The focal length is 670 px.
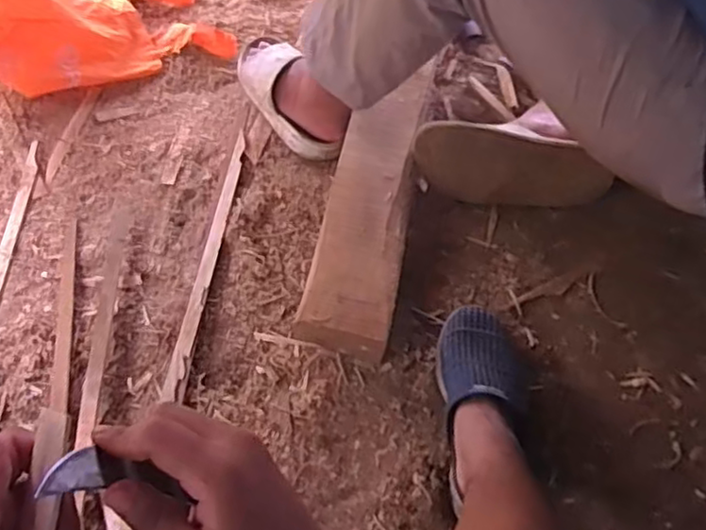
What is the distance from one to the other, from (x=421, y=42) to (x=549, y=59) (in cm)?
17.1

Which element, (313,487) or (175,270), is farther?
(175,270)

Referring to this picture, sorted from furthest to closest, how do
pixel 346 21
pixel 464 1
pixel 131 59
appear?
1. pixel 131 59
2. pixel 346 21
3. pixel 464 1

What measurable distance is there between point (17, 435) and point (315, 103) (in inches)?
34.19

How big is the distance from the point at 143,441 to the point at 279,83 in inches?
35.06

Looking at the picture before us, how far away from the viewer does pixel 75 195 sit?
106.8 cm

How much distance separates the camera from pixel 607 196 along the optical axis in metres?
1.12

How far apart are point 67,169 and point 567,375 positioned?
0.83 m

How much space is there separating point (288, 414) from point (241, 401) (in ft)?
0.21

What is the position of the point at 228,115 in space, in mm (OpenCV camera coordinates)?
(-229, -273, 1197)

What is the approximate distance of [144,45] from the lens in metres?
1.27

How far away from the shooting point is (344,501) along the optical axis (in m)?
0.83

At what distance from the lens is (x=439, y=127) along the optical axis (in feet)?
3.45

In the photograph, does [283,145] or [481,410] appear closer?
[481,410]

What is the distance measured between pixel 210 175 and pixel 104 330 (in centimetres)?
32.9

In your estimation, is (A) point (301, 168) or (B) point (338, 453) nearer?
(B) point (338, 453)

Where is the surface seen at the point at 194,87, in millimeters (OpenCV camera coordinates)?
(-308, -346, 1259)

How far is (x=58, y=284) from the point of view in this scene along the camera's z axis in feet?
3.19

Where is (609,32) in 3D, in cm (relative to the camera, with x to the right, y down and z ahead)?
(25.8, -24.2, 73.3)

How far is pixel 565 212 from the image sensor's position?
1.11m

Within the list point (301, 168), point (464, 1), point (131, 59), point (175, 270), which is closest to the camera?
point (464, 1)

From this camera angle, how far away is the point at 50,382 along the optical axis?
2.865 feet

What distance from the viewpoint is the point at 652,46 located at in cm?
73.8
